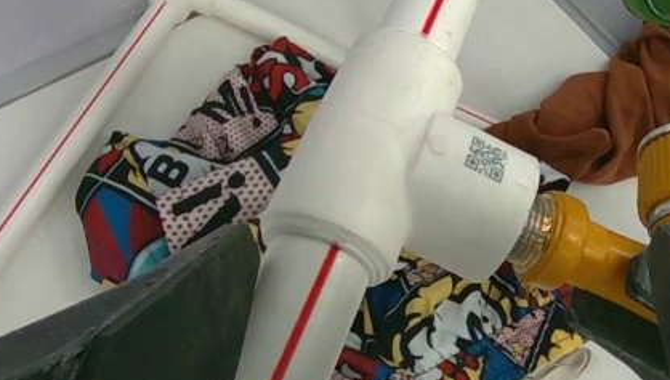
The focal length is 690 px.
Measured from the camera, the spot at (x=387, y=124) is 169 millimetres away.
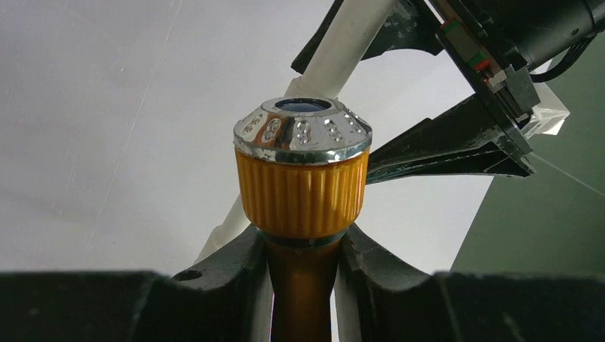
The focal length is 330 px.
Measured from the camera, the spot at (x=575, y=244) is 1397 millimetres away.
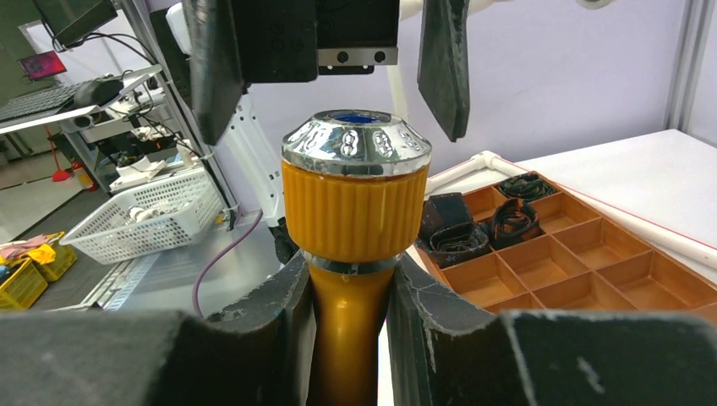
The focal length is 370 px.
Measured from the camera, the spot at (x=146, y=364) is 32 millimetres away.
